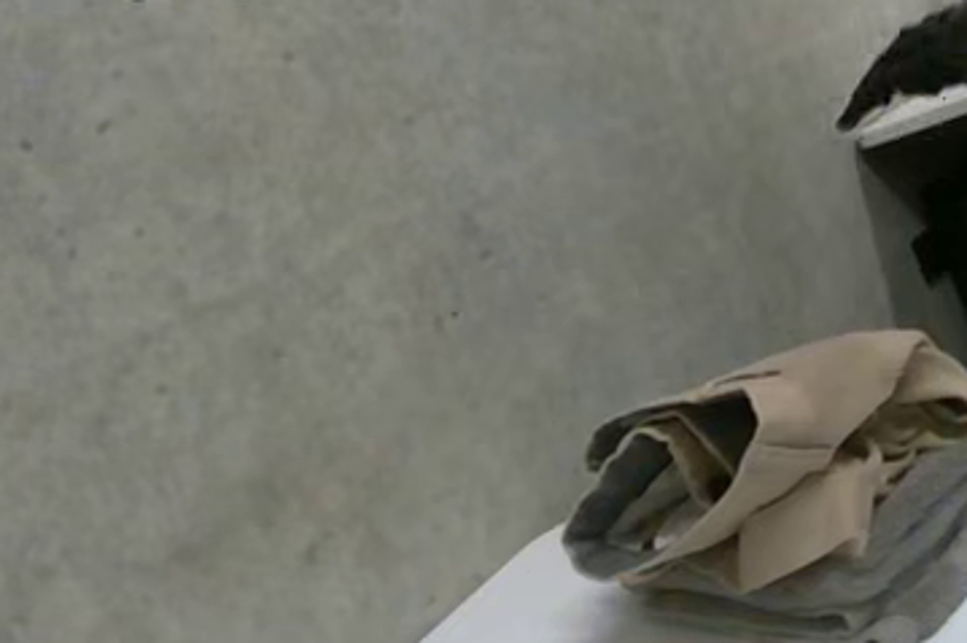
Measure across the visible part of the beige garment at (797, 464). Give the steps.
True size: about 10.3 cm
Edges: (763, 361), (827, 552)
Apparent size = sqrt((827 - 763)^2 + (552 - 361)^2) = 201 px
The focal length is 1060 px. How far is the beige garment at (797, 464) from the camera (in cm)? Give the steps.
Distance from the camera = focal length * true size / apparent size = 1060 * 10.3 / 201 = 54.3 cm
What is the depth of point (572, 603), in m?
0.763
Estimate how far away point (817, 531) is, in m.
0.539
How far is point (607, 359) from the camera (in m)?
1.087
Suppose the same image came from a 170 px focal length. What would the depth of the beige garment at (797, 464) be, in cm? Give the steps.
Distance from the camera = focal length * true size / apparent size = 170 * 10.3 / 201 = 8.7 cm
